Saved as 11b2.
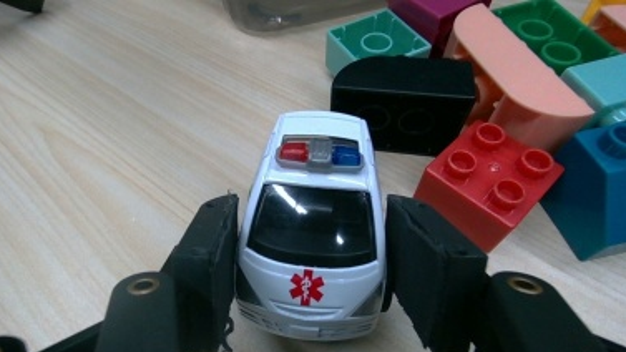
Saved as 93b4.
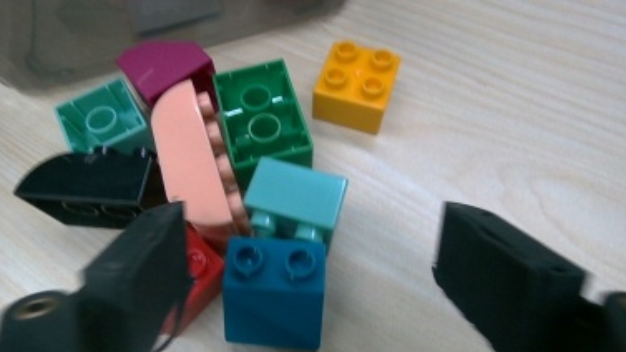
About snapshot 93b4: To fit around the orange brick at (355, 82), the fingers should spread 0.032 meters.
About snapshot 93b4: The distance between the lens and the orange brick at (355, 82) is 0.155 meters.
